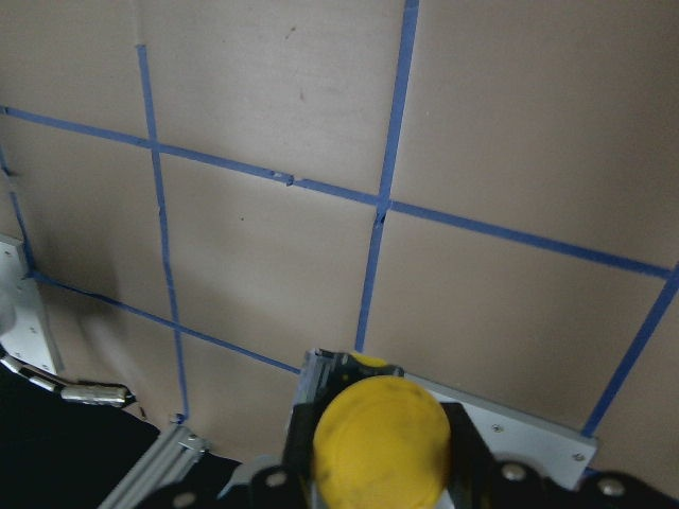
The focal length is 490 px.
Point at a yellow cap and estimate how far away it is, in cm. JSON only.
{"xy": [383, 434], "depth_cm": 13.2}
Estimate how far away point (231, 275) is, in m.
0.56
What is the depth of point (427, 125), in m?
0.39
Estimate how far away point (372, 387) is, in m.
0.14
